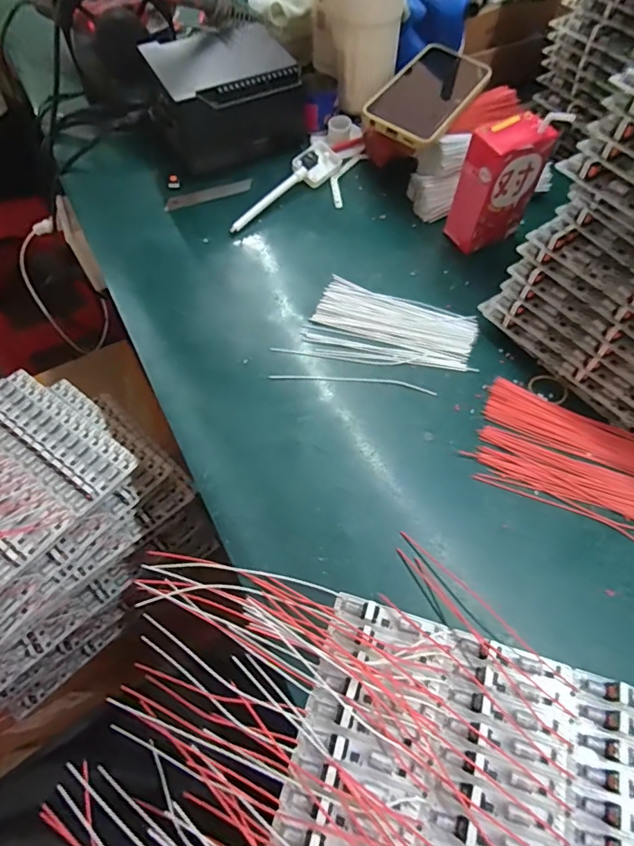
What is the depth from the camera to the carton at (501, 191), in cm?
45.3
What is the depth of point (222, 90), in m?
0.47
